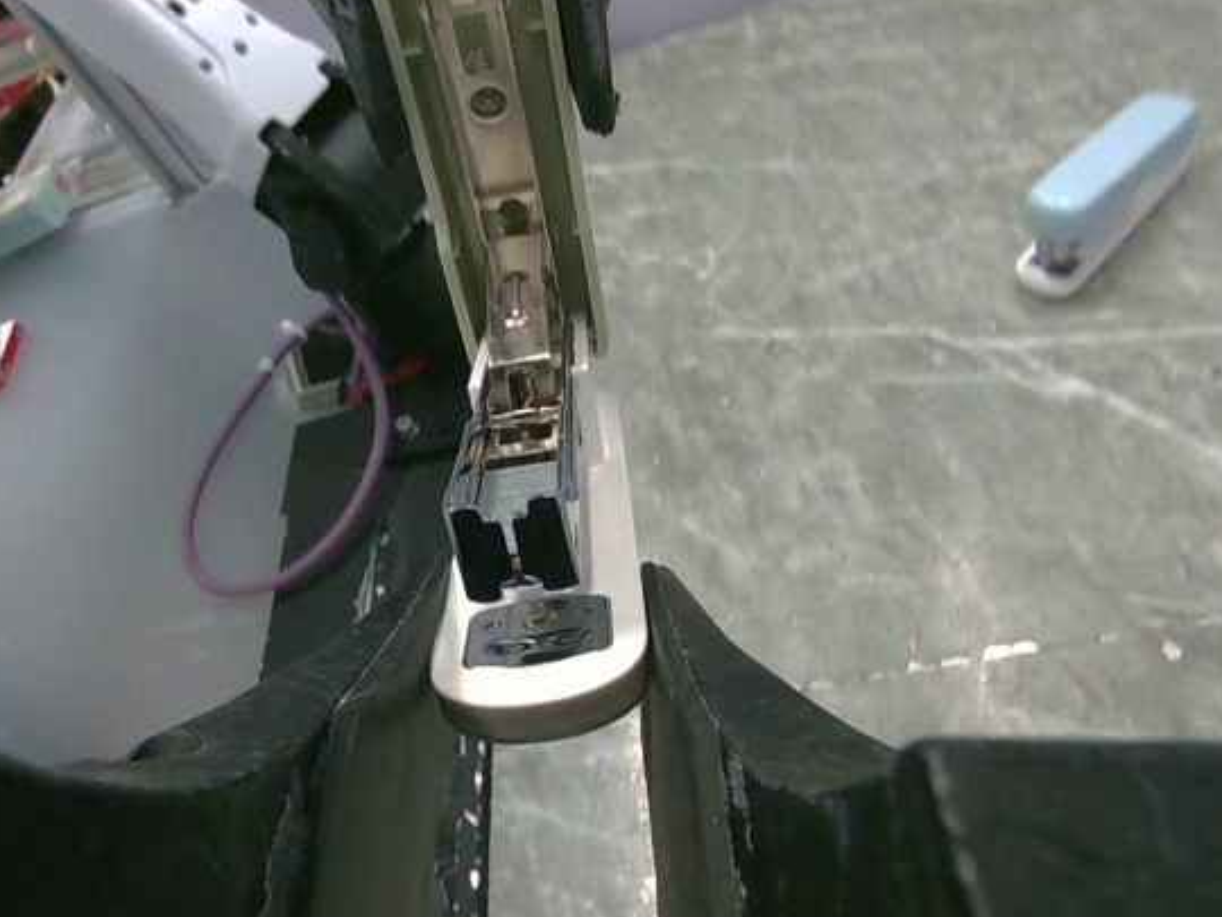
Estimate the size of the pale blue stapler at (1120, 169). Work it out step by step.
Physical size ≈ 10.6 cm
Edge pixels: (1019, 278), (1187, 98)
Size in pixels = √((1187 − 1019)² + (278 − 98)²) = 246 px
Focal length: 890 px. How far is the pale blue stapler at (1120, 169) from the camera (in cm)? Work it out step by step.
Distance from the camera = focal length × physical size ÷ size in pixels = 890 × 10.6 ÷ 246 = 38.3 cm
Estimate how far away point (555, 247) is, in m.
0.163
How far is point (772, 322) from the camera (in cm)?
45.3
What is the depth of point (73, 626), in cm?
48.9
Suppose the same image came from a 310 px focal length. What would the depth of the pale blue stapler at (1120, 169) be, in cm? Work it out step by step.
Distance from the camera = focal length × physical size ÷ size in pixels = 310 × 10.6 ÷ 246 = 13.4 cm
